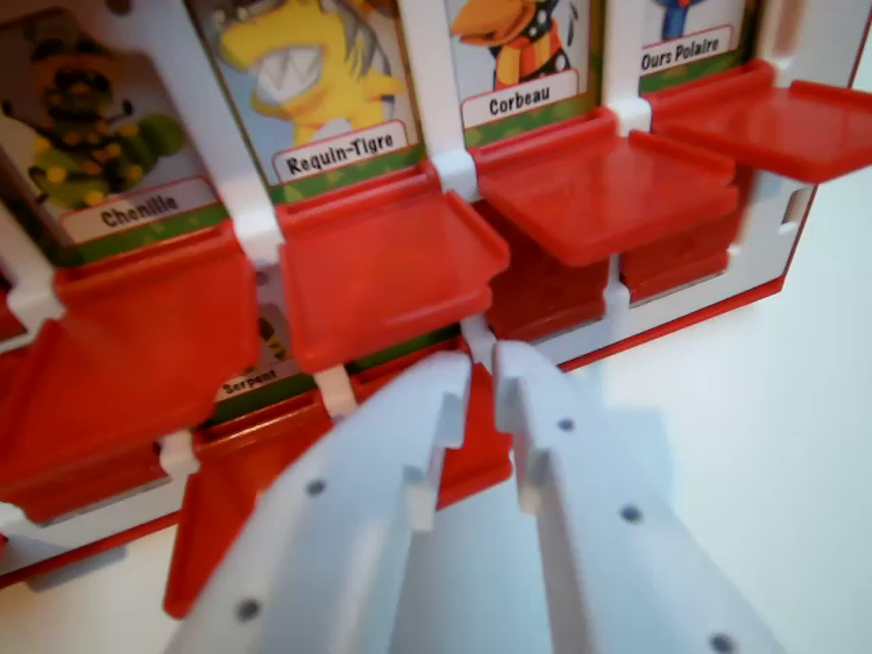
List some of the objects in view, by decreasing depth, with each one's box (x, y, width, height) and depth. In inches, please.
cartoon character card: [210, 267, 105, 157], 3.8 in
cartoon character card: [640, 0, 119, 93], 3.2 in
cartoon character card: [446, 0, 158, 146], 3.0 in
cartoon character card: [188, 0, 236, 202], 2.7 in
cartoon character card: [0, 11, 226, 252], 2.5 in

